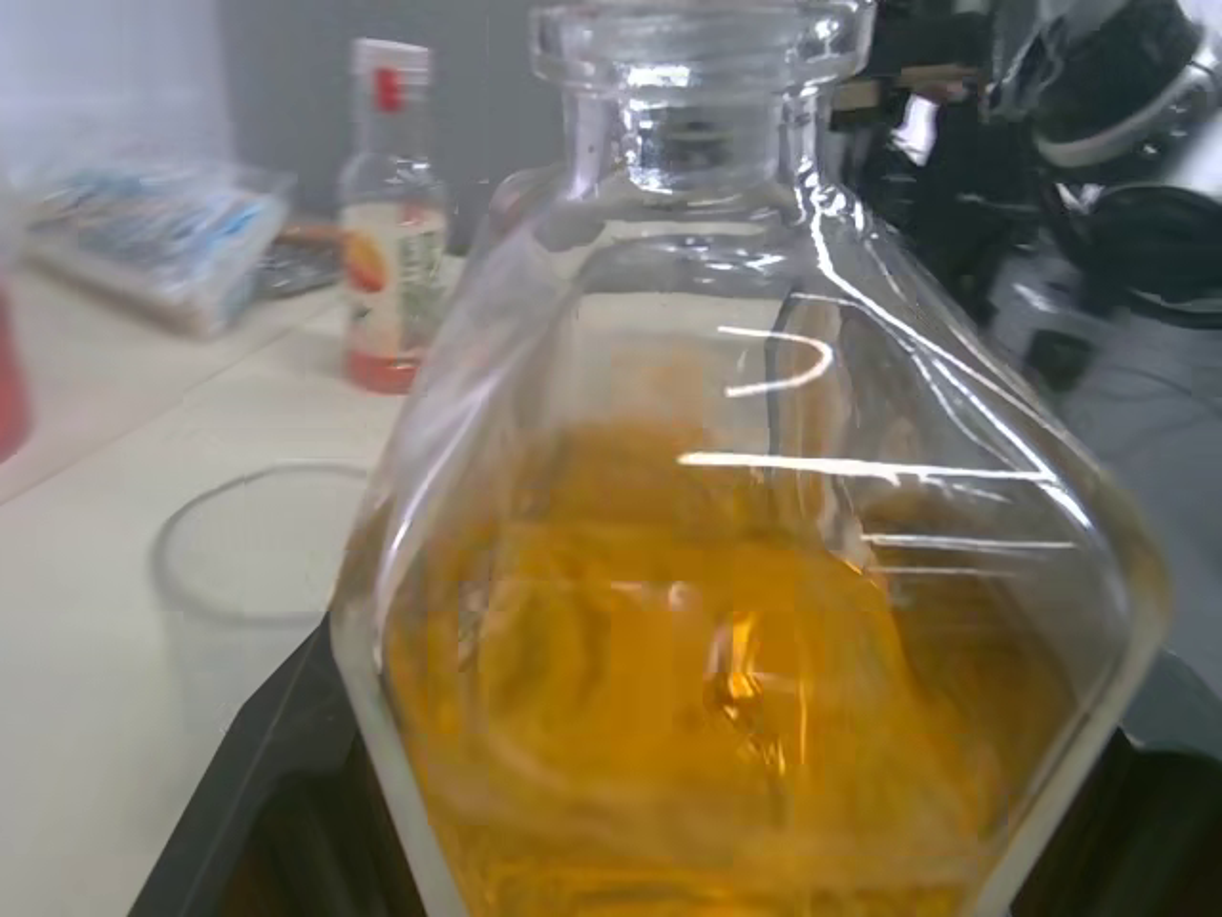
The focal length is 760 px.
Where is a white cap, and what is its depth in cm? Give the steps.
Position in the image: (371, 56)
Opposite edges: (354, 55), (430, 66)
Span in the image = √((430 − 354)² + (66 − 55)²) = 77 px
Real span ≈ 4.2 cm
Depth = focal length × real span ÷ span in the image = 760 × 4.2 ÷ 77 = 41.5 cm
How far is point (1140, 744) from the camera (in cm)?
6.1
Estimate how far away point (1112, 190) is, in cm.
30.0
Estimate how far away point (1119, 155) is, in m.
0.29
